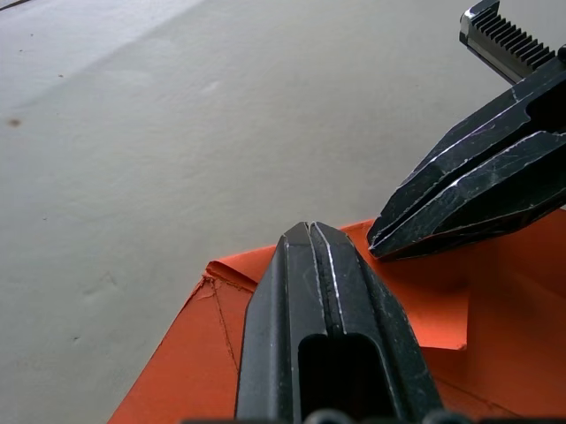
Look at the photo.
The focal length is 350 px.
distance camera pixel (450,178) 9.4 centimeters.
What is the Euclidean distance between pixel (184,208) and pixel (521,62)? 12.1 centimeters.
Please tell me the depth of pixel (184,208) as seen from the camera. 10.8 centimeters.
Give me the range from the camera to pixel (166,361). 8.2 centimeters.
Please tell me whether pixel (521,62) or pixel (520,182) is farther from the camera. Pixel (521,62).
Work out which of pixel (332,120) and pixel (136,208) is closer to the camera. Pixel (136,208).
